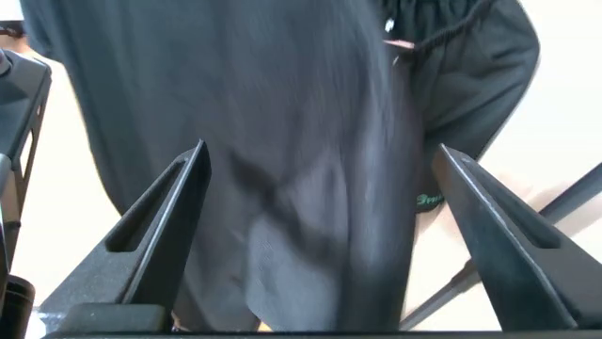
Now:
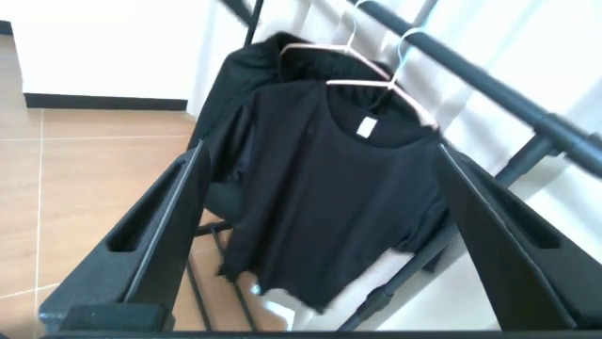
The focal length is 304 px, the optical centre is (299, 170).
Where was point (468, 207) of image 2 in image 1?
on the gripper
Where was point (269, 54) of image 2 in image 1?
out of view
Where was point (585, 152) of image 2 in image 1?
out of view
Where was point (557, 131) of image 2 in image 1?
out of view
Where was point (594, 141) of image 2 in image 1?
out of view
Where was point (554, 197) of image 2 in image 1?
out of view
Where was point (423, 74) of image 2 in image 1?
out of view
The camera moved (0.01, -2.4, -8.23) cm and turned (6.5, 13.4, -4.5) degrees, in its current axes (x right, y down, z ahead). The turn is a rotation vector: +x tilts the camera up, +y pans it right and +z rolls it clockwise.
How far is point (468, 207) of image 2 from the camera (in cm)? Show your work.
In image 1: it moves with the camera, so can't triangulate
Estimated depth: about 12.1 cm
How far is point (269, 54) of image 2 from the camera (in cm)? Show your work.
In image 1: out of view, so can't triangulate
Estimated depth: about 54.1 cm
